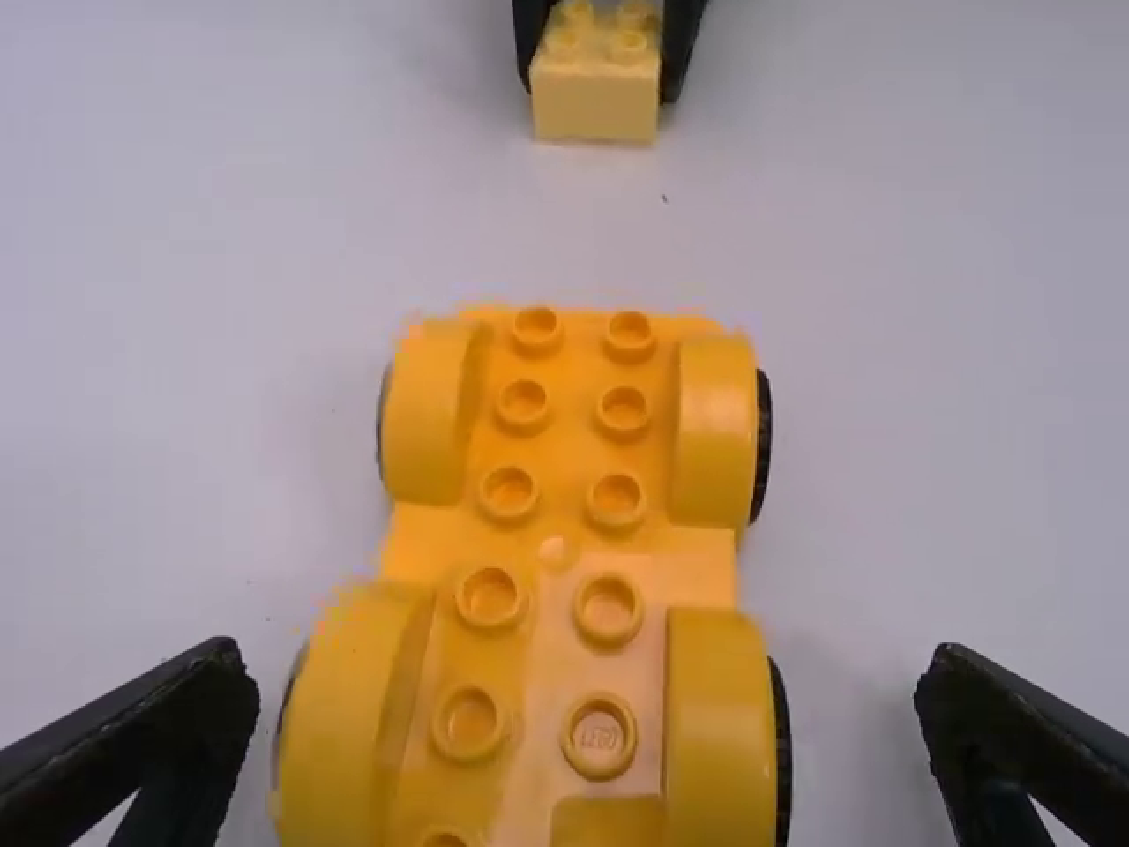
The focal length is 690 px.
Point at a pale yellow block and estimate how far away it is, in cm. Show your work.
Pixel: (593, 71)
Endpoints: (530, 71), (658, 71)
Span in pixels = 658 − 530 = 128 px
Real span ≈ 3.2 cm
Depth = focal length × real span ÷ span in pixels = 690 × 3.2 ÷ 128 = 17.2 cm
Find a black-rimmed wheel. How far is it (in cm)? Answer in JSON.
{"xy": [762, 378], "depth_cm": 10.8}
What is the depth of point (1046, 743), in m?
0.07
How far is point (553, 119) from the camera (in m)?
0.18
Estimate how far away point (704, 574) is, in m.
0.10
